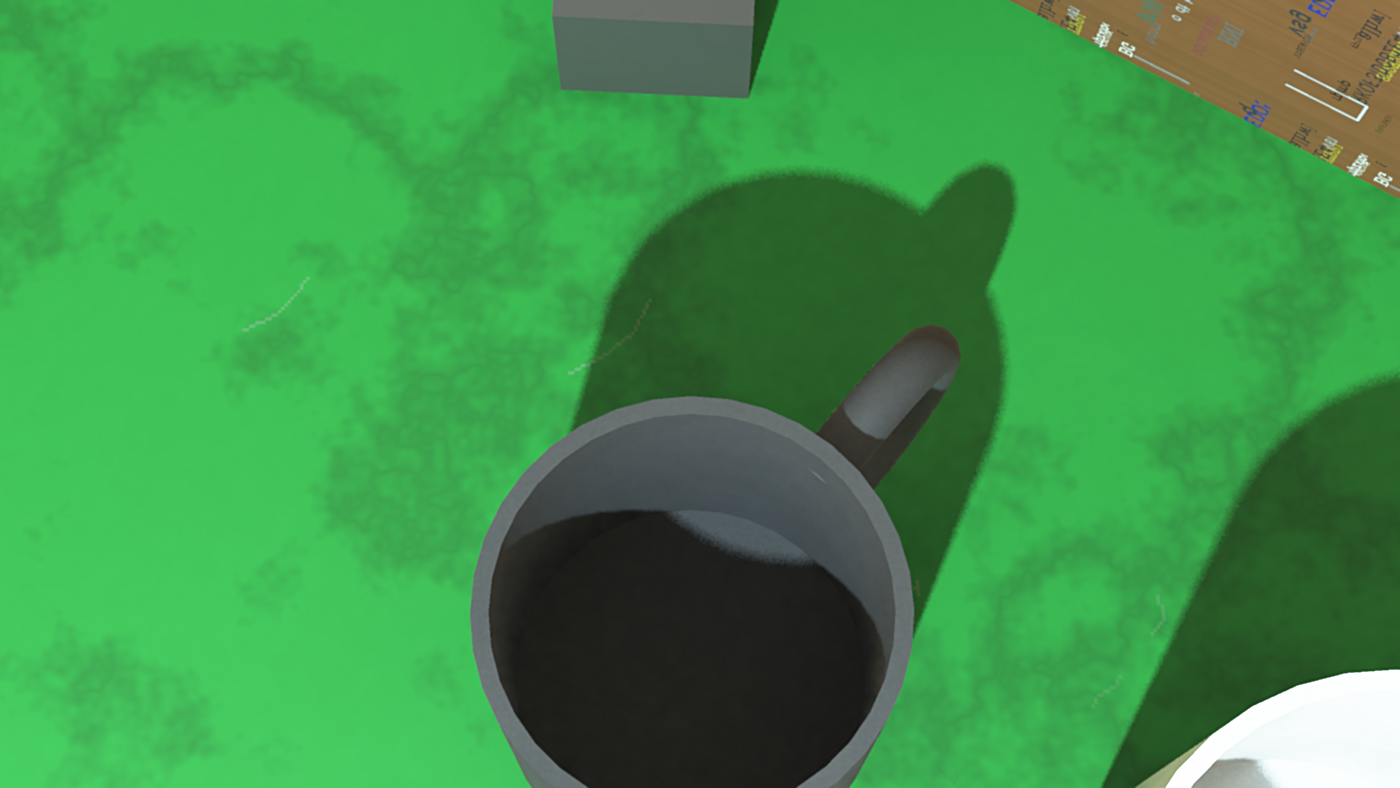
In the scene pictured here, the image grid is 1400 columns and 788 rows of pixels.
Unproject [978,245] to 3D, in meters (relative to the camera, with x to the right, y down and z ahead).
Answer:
(0.055, -0.030, 0.531)

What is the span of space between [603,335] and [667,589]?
0.175 feet

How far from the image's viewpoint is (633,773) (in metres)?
0.500

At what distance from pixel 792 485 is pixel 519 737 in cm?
7.3

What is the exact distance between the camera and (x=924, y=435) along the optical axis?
52.1 cm

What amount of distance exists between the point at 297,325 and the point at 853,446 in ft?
0.434

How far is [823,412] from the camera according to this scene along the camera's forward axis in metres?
0.522

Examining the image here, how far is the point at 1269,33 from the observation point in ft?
1.636

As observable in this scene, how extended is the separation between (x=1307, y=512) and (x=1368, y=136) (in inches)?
2.90

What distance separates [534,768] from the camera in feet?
1.396

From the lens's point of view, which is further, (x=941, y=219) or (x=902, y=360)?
(x=941, y=219)

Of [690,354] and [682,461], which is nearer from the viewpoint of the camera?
[682,461]

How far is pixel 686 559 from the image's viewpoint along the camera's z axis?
1.674ft

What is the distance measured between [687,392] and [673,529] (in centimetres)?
2.9

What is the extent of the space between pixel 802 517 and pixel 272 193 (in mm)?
130

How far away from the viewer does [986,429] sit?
52.1 centimetres

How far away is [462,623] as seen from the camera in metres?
0.511

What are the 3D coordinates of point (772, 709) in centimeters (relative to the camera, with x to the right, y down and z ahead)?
(1.4, 6.0, 50.3)

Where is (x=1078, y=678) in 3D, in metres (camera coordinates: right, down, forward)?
(0.072, 0.054, 0.509)

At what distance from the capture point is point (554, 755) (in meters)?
0.501

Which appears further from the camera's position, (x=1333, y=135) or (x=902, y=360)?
(x=1333, y=135)
